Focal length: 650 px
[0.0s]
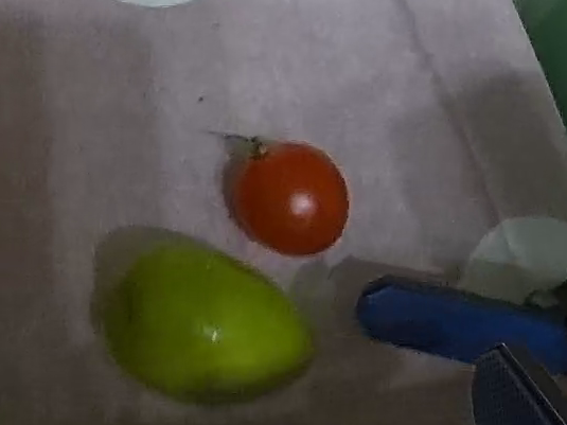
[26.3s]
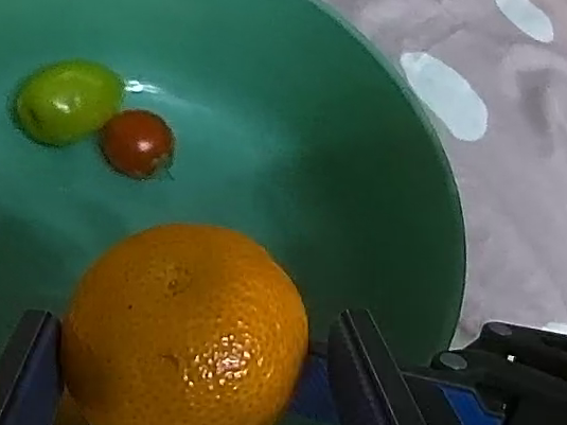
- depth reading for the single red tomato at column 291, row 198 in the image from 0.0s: 15.9 centimetres.
